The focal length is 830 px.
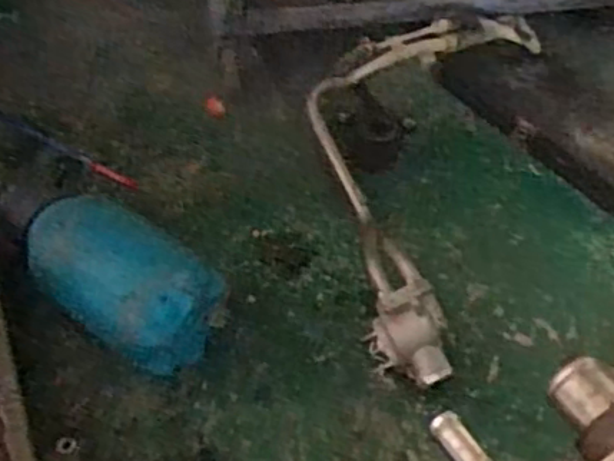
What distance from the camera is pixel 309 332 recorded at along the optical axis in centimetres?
94.3

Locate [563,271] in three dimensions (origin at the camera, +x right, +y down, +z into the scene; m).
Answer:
(0.314, 0.050, 1.026)

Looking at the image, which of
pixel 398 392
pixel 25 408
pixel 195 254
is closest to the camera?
pixel 25 408

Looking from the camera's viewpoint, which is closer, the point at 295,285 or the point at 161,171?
the point at 295,285

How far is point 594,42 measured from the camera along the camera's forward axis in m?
1.217

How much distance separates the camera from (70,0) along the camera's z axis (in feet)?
4.525

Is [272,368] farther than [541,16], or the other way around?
[541,16]

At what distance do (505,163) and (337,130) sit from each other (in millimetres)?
239

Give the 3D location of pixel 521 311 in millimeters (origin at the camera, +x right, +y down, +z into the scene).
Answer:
(254, 96, 992)

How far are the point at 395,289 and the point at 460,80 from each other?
1.266 ft

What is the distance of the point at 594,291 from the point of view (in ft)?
3.317

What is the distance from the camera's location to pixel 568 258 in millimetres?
1036

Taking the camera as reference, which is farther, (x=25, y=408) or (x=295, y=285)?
(x=295, y=285)

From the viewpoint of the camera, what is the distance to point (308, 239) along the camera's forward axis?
3.357 ft

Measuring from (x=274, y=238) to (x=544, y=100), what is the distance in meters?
0.448

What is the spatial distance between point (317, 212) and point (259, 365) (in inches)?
9.14

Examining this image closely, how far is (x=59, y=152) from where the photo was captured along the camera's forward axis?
1.035m

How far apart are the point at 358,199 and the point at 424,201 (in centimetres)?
10.0

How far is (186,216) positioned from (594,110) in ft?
1.953

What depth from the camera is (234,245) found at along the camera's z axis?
99.4cm

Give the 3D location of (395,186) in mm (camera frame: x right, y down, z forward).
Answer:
(113, -56, 1064)

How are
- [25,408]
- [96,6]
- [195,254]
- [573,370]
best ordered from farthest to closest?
1. [96,6]
2. [195,254]
3. [25,408]
4. [573,370]

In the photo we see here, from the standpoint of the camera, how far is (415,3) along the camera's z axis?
115.9 cm
